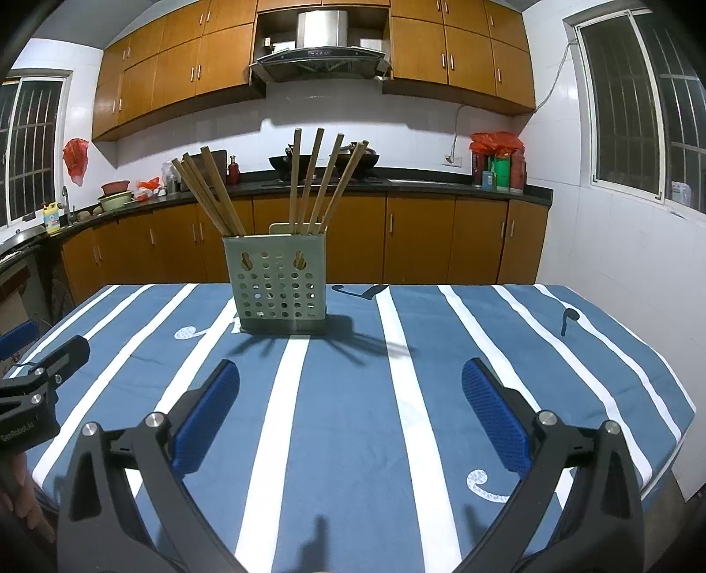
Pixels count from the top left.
Q: Please report the distance between the lens and the spot at (253,161).
Options: 1860 millimeters | 1322 millimeters | 2617 millimeters | 3682 millimeters
A: 1860 millimeters
Q: From this vantage point, how far off is the spot at (472,317)?
Options: 428 millimeters | 219 millimeters
A: 428 millimeters
Q: How far is the spot at (382,329) from me, looking through this camera?
Options: 182 millimeters | 395 millimeters | 84 millimeters
A: 395 millimeters
